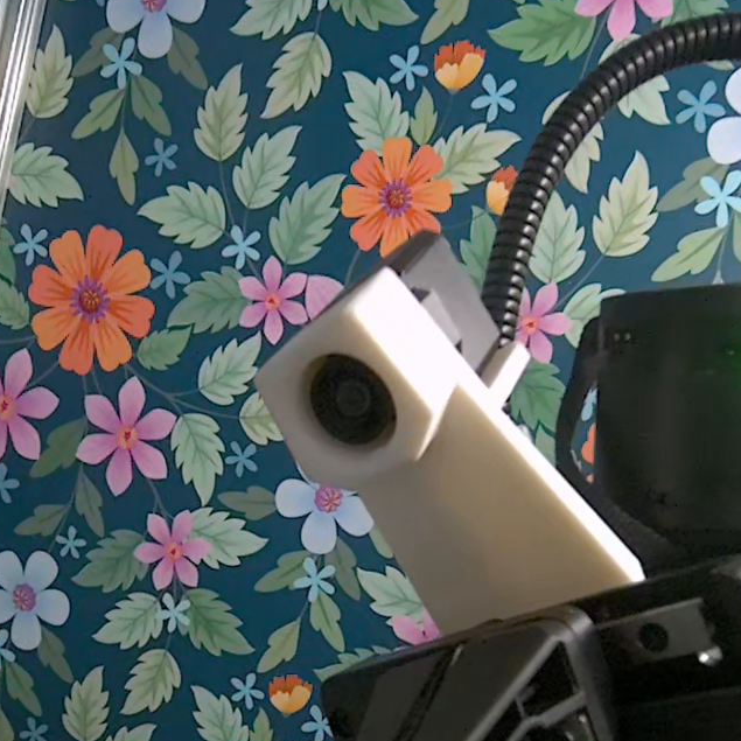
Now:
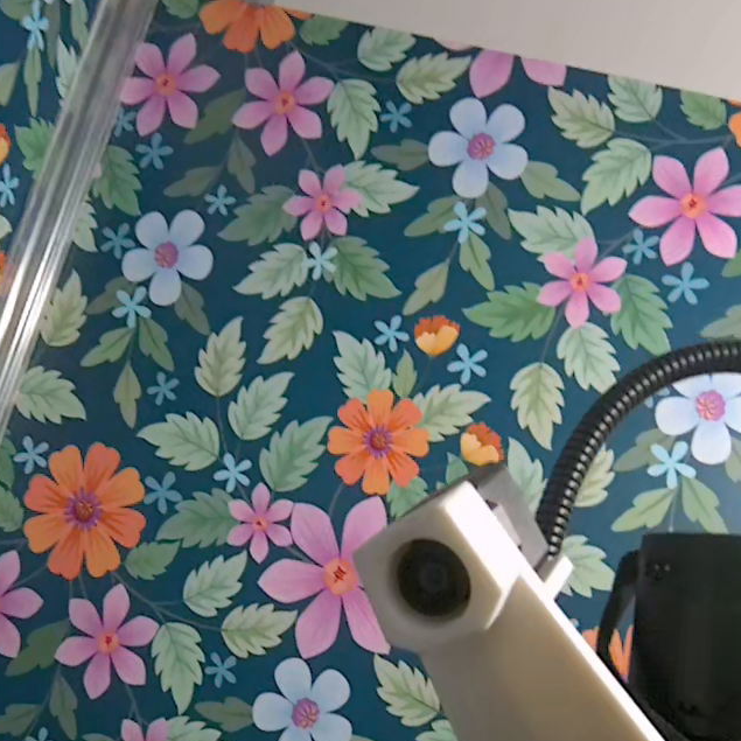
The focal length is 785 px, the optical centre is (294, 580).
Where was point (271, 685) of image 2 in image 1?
[292, 471]
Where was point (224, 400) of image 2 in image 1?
[228, 165]
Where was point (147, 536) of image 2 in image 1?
[157, 323]
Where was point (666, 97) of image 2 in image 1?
out of view
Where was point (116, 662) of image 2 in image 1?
[136, 457]
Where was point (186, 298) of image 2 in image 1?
[178, 46]
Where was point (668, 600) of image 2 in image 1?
moved
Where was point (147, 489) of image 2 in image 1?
[153, 272]
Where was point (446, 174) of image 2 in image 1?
out of view
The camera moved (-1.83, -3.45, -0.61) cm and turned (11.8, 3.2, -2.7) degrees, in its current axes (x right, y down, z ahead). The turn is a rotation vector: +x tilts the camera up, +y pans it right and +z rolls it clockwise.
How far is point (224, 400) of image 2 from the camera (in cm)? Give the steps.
In image 1: (228, 165)
Lens distortion: small, but non-square pixels can throw off triangulation
Depth ~ 72.2 cm
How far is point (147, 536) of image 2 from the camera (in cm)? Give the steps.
In image 1: (157, 323)
Lens distortion: small, but non-square pixels can throw off triangulation
Depth ~ 72.0 cm
